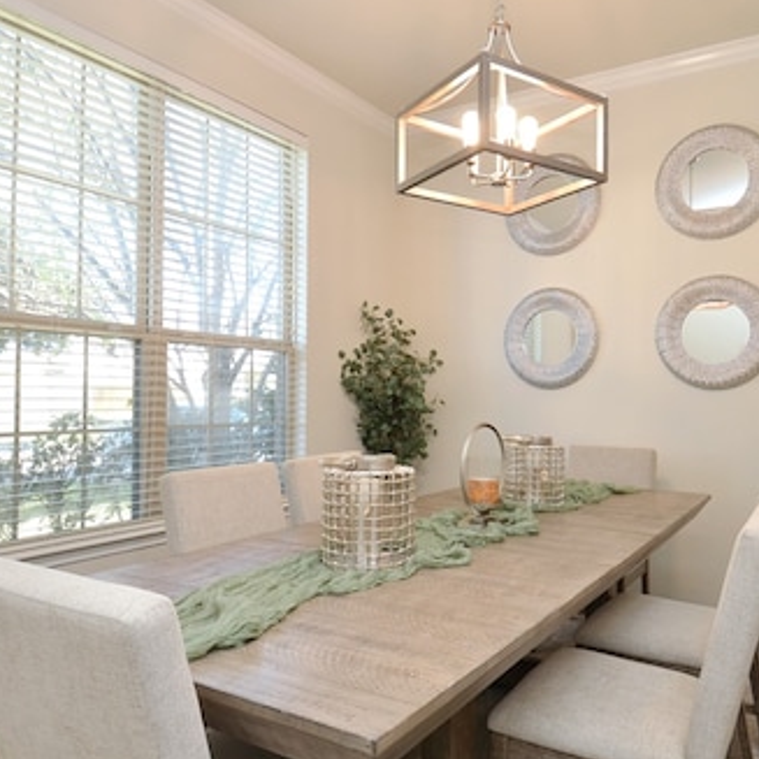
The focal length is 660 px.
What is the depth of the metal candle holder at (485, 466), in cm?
208.8
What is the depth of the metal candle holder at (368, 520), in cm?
152.3
